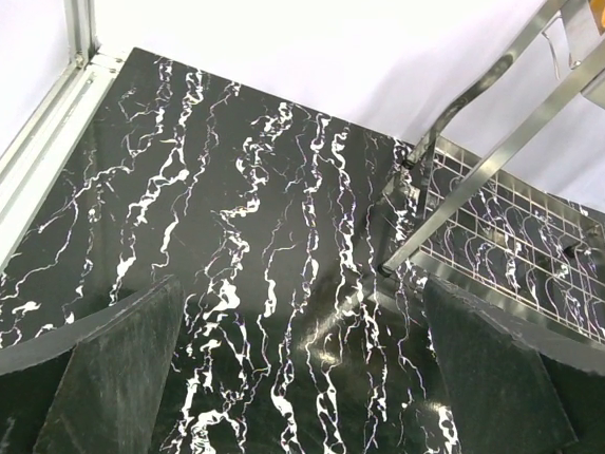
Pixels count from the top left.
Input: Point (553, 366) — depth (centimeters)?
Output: about 7.3 centimeters
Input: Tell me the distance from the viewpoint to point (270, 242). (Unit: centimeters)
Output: about 57.2 centimeters
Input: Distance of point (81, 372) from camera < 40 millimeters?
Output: no
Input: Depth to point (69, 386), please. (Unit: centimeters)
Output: about 7.7 centimeters
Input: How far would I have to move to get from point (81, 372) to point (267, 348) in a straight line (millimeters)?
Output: about 420 millimeters
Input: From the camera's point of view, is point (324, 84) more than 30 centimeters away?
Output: yes
